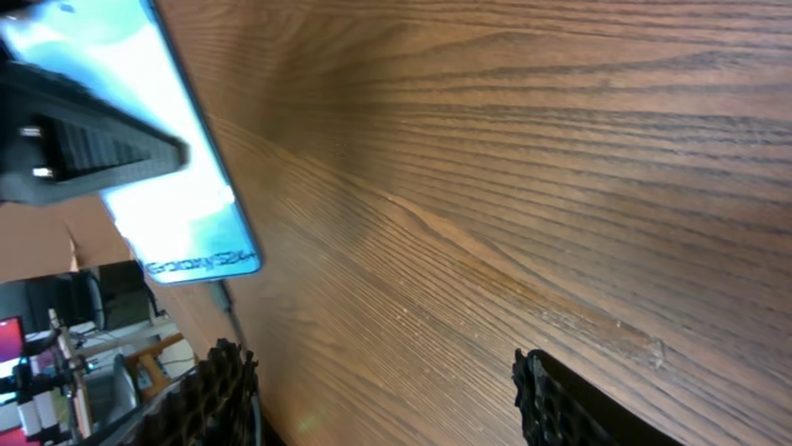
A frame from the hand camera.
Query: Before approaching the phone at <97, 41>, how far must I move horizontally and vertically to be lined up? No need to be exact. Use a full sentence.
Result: To line the gripper up with the phone at <97, 41>, it should move 0.13 meters left and 0.07 meters up.
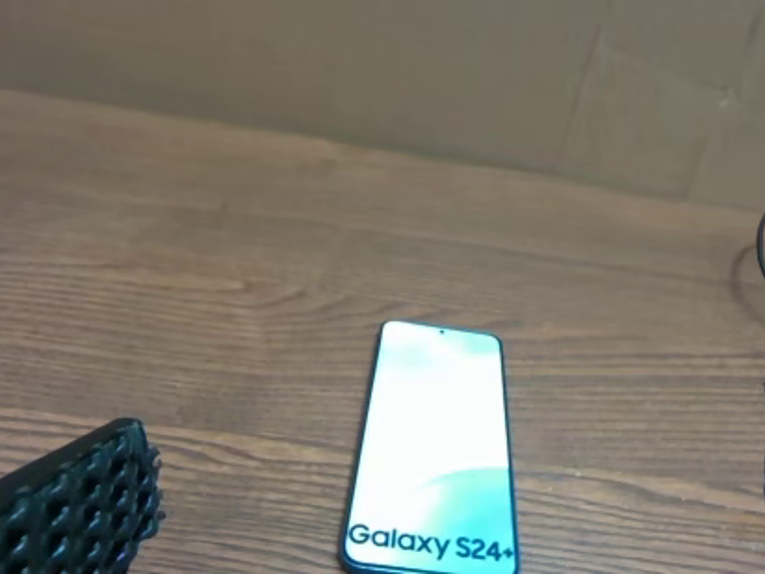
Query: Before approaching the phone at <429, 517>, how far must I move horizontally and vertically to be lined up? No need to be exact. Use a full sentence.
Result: To line the gripper up with the phone, it should move 0.01 meters left and 0.15 meters down.
